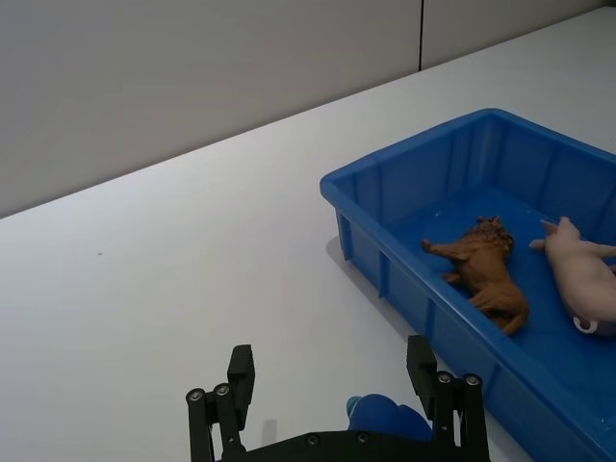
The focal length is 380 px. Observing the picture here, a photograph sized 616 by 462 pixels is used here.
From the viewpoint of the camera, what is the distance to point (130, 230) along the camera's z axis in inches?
14.35

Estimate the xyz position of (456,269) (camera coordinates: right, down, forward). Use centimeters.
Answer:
(10.3, 3.1, 26.5)

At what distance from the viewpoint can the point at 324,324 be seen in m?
0.268

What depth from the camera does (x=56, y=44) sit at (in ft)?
1.190

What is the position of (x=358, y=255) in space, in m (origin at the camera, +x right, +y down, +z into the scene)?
(0.037, 0.023, 0.287)

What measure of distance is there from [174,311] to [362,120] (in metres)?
0.322

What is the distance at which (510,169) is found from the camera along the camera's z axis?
1.060 ft

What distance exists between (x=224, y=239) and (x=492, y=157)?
0.819 feet

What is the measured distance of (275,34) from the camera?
460 mm

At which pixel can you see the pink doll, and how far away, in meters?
[582,279], 0.229 meters

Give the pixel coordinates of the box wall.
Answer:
(385, 270)

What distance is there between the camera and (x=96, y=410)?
0.780 ft

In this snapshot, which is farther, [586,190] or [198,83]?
[198,83]

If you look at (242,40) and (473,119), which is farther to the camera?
(242,40)

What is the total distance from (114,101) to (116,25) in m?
0.077

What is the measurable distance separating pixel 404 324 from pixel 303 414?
8.9cm

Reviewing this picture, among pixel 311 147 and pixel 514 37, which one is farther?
pixel 514 37

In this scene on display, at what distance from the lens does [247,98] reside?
48.6 cm

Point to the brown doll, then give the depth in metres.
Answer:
(491, 274), 0.242 metres

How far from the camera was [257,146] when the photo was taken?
458 millimetres
